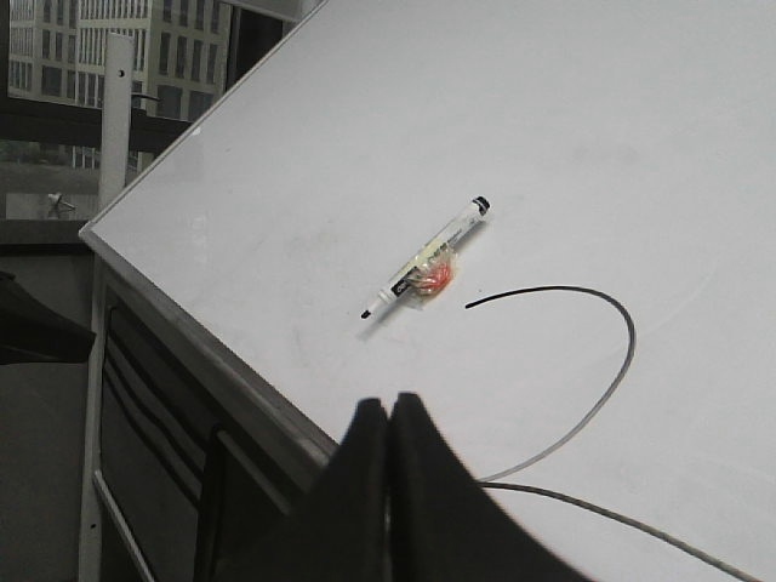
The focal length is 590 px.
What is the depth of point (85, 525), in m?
1.062
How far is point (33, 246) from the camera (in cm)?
91.5
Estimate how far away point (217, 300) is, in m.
0.615
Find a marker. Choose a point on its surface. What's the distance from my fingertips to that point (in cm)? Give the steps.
Where the fingertips would meet: pixel (396, 439), depth: about 11.7 cm
Marker: pixel (469, 217), depth: about 47.4 cm
Ahead = object depth - fingertip depth = 47.4 - 11.7 = 35.7 cm
Right of the fingertips: about 6.1 cm
Down from the fingertips: about -8.1 cm
Distance = sqrt(ahead^2 + right^2 + down^2) = sqrt(35.7^2 + 6.1^2 + (-8.1)^2) = 37.1 cm
